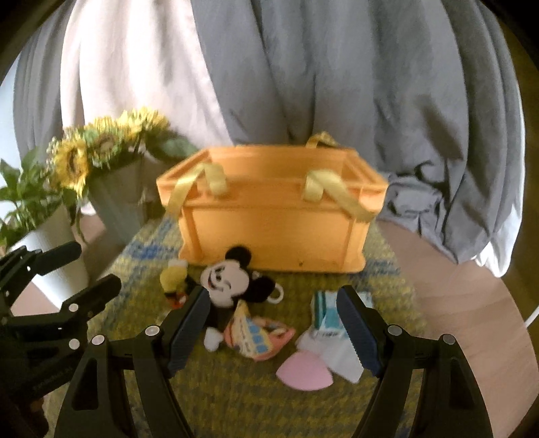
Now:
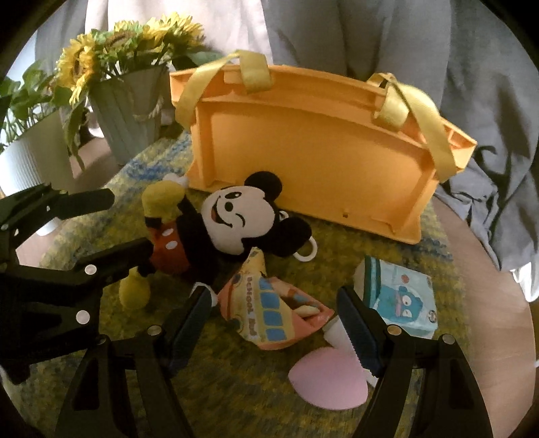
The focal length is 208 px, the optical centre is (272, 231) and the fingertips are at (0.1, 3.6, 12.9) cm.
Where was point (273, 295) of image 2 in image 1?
[255, 326]
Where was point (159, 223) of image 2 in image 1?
[175, 294]
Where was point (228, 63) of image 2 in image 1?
[198, 176]
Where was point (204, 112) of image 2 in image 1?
[187, 209]
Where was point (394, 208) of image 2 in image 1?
[335, 250]
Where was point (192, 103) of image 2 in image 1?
[178, 205]
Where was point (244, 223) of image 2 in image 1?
[230, 287]
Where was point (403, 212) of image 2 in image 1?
[343, 252]
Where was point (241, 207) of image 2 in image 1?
[226, 276]
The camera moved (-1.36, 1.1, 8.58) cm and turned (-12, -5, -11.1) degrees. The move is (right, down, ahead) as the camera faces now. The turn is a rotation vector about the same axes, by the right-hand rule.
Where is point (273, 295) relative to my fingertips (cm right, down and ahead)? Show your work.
Same point in image 1: (255, 326)
Lens distortion: too large to triangulate
Estimated depth ≈ 10.9 cm
Right of the camera ≈ 0.0 cm
Down from the camera ≈ 3.5 cm
From the fingertips = (right, down, depth) - fingertips = (0.0, 3.5, 10.9) - (0.1, 3.6, 12.9) = (-0.1, -0.1, -2.0) cm
Is that point where the fingertips would close? yes
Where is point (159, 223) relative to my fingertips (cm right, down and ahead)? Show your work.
Same point in image 1: (175, 294)
Lens distortion: too large to triangulate
Estimated depth ≈ 14.0 cm
Right of the camera ≈ -8.5 cm
Down from the camera ≈ -0.6 cm
From the fingertips = (right, down, depth) - fingertips = (-8.5, -0.6, 14.0) - (0.1, 3.6, 12.9) = (-8.6, -4.2, 1.1) cm
Is that point where the fingertips would close? no
